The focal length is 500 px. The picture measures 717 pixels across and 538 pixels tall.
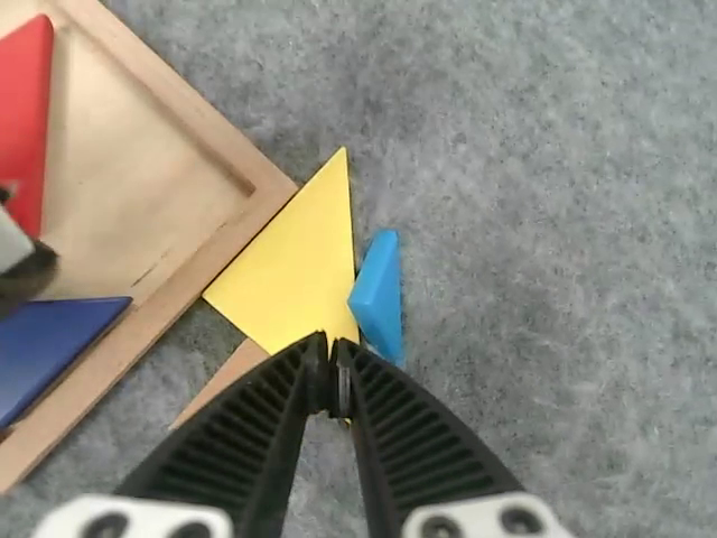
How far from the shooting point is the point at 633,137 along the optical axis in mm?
220

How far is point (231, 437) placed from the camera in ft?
0.291

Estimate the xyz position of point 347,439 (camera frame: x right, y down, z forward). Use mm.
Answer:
(-7, 57, 169)

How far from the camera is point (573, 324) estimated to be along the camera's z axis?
7.79 inches

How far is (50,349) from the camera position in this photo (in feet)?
0.466

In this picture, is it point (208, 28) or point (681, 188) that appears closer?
point (208, 28)

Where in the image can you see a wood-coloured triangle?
(230,376)

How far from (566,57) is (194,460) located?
21.3 cm

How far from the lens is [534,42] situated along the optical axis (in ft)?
0.700

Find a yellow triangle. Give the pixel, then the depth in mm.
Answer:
(294, 263), 166 mm

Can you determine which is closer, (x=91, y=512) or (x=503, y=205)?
(x=91, y=512)

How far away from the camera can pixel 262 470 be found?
3.35 inches

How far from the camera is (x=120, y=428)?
0.500 feet

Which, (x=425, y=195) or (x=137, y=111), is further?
(x=425, y=195)

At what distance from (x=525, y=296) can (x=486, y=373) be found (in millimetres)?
34

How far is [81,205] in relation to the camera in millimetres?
156

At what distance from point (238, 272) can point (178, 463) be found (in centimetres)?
8.6

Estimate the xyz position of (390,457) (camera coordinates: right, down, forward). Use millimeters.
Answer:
(4, 33, 89)

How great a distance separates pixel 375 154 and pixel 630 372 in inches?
5.19
